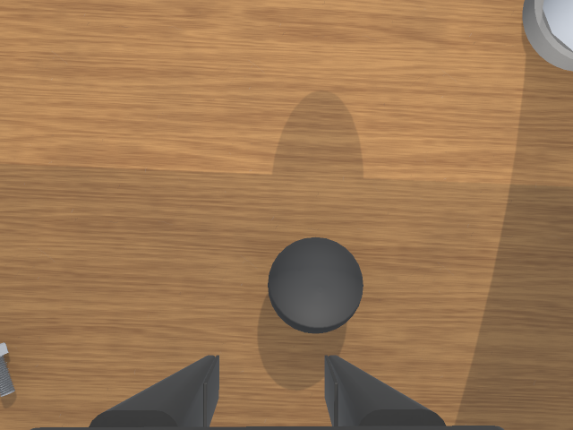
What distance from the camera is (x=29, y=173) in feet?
1.14

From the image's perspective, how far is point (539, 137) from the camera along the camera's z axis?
363mm

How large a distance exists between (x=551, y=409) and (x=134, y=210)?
358 millimetres

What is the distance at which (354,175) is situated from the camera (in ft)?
1.17

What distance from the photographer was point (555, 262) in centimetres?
35.8

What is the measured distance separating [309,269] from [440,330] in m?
0.14

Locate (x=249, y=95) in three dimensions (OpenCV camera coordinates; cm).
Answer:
(-2.9, -9.4, 35.7)

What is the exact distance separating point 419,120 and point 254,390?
0.809 ft

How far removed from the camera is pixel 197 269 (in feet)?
1.14

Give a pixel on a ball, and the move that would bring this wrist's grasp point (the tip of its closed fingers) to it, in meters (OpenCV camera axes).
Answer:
(315,285), offset (0.024, -0.015, 0.120)

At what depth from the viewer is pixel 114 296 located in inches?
13.60

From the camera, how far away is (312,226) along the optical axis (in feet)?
1.16

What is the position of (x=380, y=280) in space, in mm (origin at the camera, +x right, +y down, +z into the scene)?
(73, 51, 353)

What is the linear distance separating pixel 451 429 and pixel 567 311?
1.051 ft

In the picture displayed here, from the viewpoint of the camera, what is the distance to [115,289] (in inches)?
13.61
